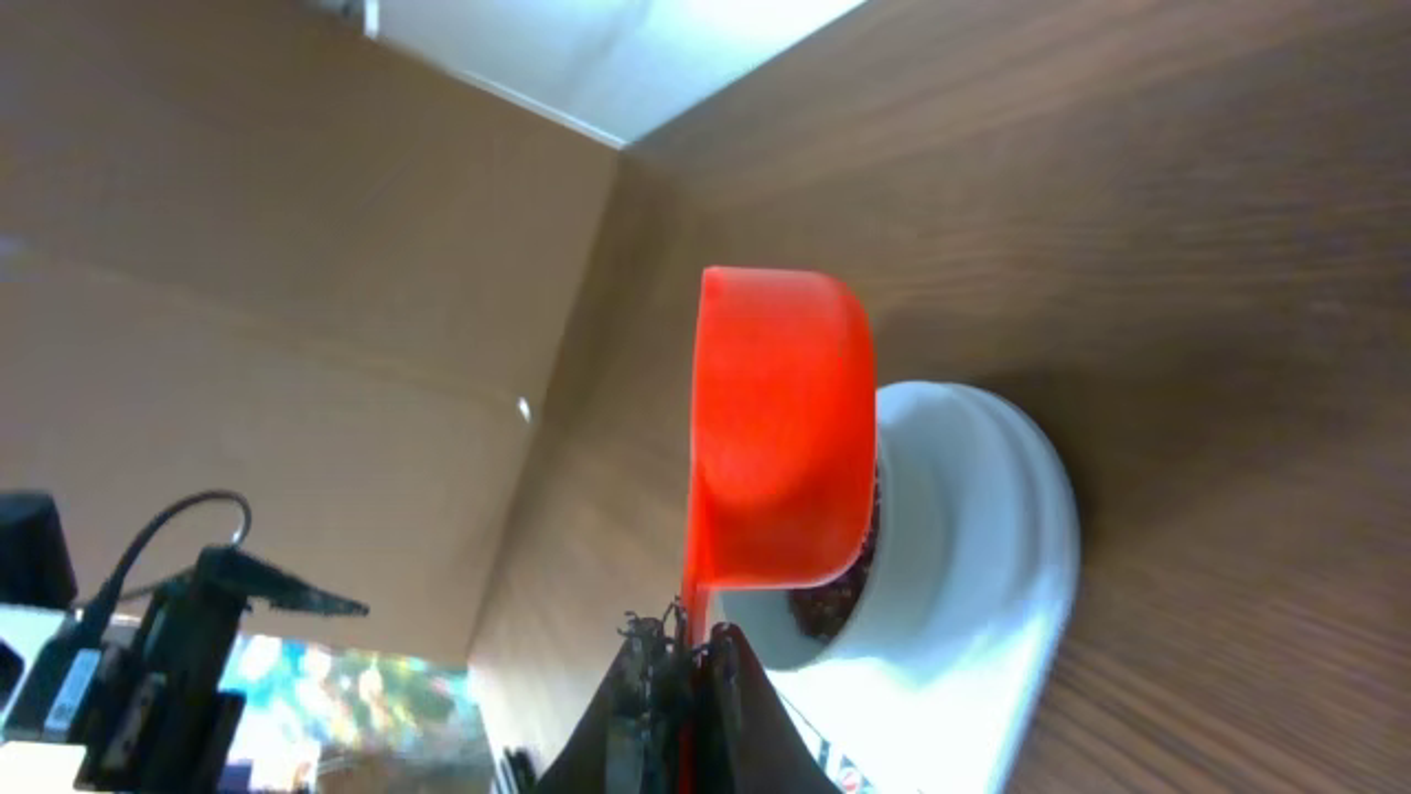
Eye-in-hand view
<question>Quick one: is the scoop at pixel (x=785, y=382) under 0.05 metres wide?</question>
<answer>Yes</answer>
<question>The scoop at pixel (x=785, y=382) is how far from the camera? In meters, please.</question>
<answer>Roughly 0.107 metres from the viewpoint.</answer>
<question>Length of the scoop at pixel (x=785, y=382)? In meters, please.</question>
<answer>I'd say 0.052 metres.</answer>
